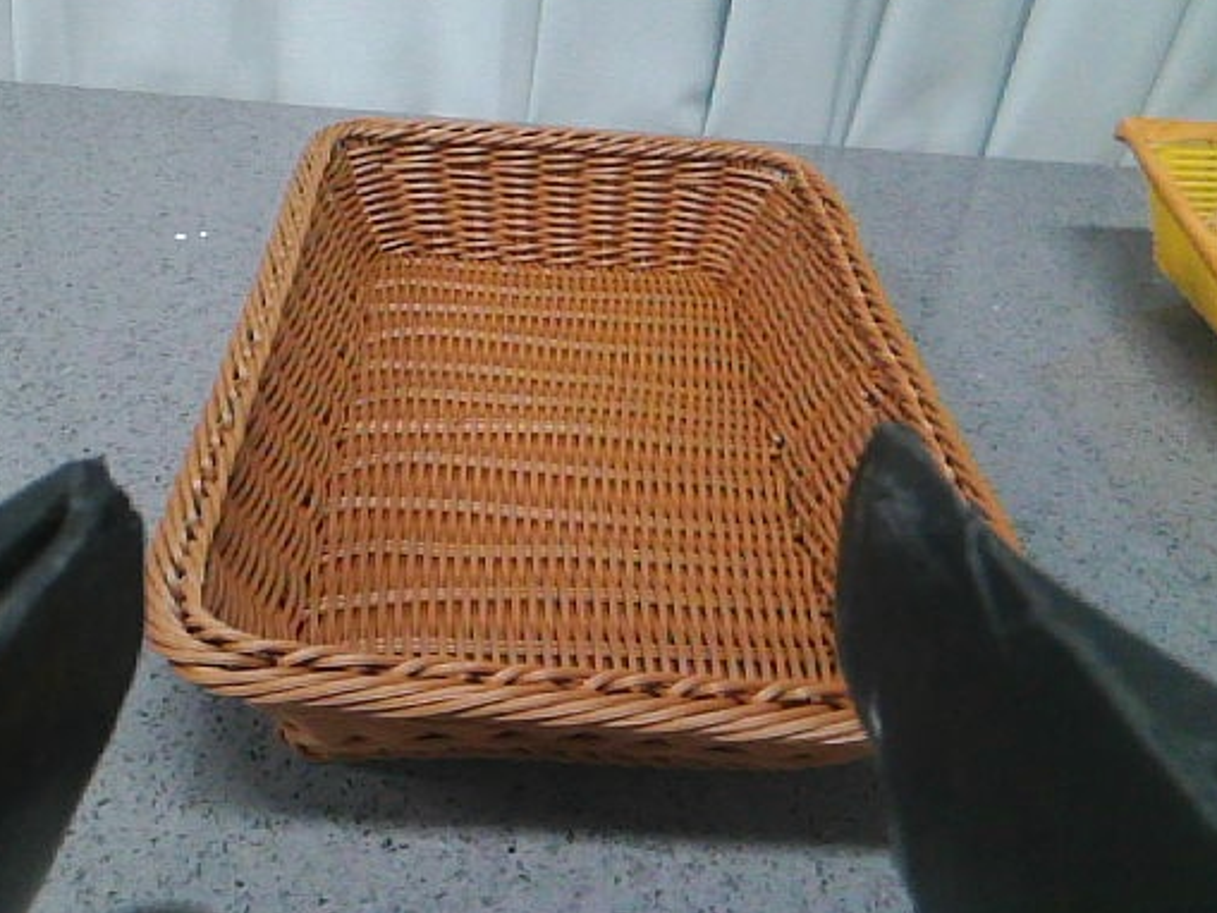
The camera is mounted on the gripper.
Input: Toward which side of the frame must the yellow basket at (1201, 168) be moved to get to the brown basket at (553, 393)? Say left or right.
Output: left
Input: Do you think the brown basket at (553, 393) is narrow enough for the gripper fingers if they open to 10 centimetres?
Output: no
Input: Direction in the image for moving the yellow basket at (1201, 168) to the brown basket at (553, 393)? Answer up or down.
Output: down
